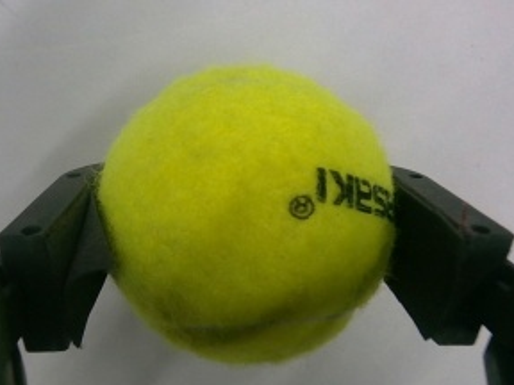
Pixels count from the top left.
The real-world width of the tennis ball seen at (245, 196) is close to seven centimetres.
